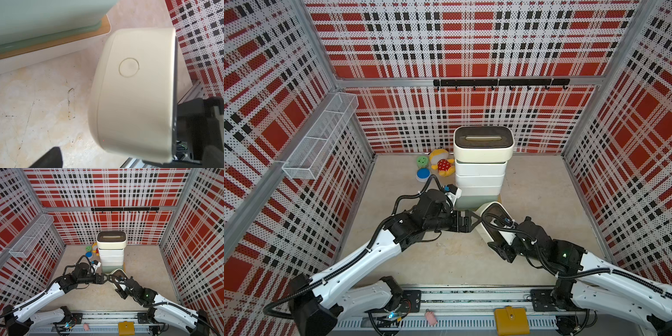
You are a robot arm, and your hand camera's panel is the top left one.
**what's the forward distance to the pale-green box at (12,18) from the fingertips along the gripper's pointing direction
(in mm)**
63 mm from the fingertips.

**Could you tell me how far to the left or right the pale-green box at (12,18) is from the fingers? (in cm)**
Roughly 9.8 cm left for the pale-green box at (12,18).

